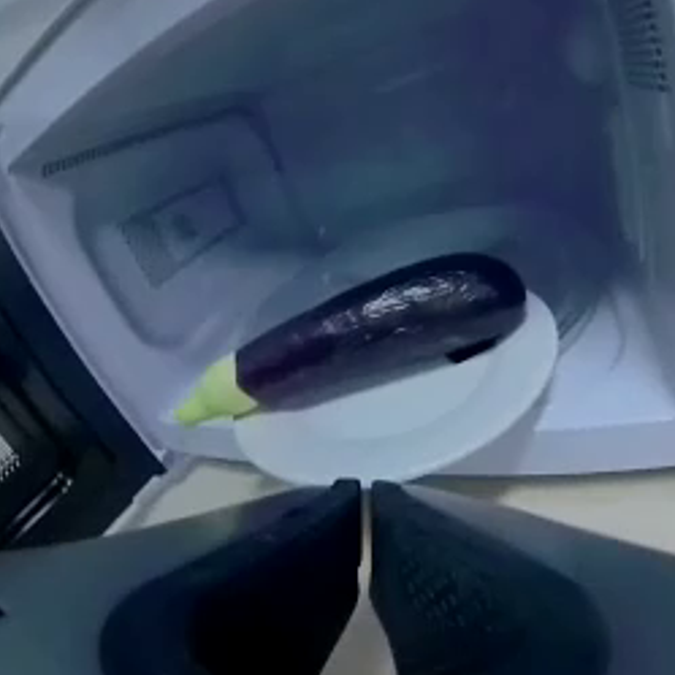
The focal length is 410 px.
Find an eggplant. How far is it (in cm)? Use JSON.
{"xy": [451, 304], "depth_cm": 16.3}
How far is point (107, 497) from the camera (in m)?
0.219
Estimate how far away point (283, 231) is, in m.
0.420
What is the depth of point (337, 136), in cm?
38.5
